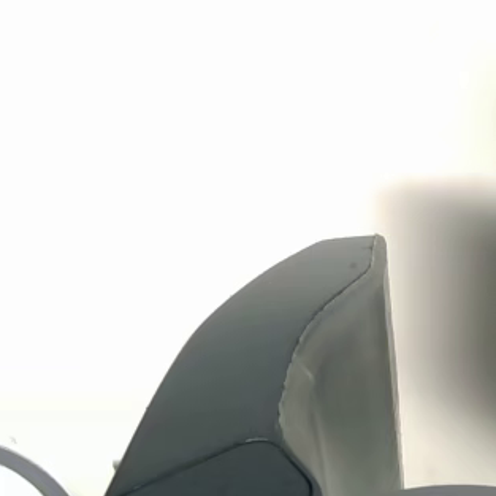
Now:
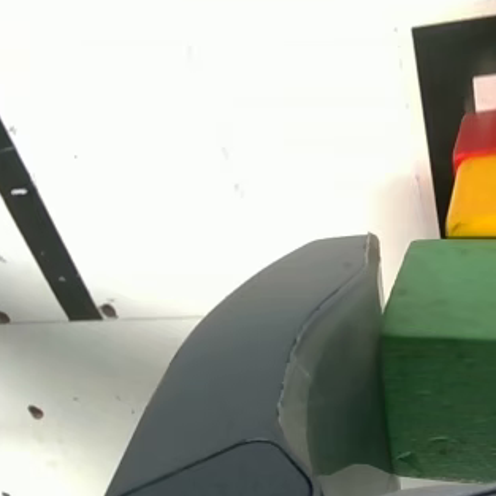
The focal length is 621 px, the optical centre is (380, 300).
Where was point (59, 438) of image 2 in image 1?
out of view
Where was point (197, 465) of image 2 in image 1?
on the gripper
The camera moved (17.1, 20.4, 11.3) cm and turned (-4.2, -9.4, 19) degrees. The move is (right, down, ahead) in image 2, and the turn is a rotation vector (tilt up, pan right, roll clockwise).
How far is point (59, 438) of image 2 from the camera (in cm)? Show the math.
Same point in image 1: out of view, so can't triangulate
Depth by eye ~ 36.3 cm
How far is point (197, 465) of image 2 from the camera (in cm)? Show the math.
Same point in image 1: it moves with the camera, so can't triangulate
Depth by eye ~ 7.3 cm
